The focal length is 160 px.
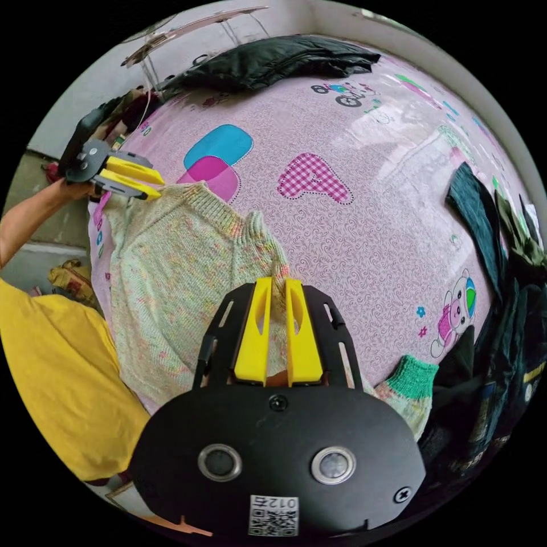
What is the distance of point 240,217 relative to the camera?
196 mm

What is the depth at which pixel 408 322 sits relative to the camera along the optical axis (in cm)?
15.6

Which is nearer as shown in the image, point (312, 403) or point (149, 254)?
point (312, 403)

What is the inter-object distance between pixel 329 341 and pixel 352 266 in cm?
12.9

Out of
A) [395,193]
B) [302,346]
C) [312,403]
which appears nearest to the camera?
[312,403]

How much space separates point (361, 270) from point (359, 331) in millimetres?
72

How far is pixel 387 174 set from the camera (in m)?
0.169

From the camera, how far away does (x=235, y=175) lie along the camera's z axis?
0.211 metres

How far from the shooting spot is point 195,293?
20.0 centimetres

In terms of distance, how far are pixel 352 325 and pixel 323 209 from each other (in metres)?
0.145

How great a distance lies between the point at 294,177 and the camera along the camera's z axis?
0.193 m

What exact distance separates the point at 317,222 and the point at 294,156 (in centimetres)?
11.2

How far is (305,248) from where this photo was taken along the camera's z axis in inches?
7.30

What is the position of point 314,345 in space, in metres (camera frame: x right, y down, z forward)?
(0.019, 0.031, 0.071)

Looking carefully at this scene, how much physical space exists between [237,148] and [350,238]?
0.769 ft

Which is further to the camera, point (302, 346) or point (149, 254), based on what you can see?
point (149, 254)

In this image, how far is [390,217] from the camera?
168mm

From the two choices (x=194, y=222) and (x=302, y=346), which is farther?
(x=194, y=222)

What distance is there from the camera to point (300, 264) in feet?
0.609

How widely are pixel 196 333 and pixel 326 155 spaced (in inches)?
12.19

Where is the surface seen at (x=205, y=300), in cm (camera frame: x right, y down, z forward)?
(-8.9, 2.8, 19.6)

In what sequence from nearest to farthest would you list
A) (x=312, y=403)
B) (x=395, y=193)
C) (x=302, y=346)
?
(x=312, y=403) → (x=302, y=346) → (x=395, y=193)

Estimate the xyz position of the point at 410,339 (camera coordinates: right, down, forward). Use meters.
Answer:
(0.176, 0.079, 0.154)
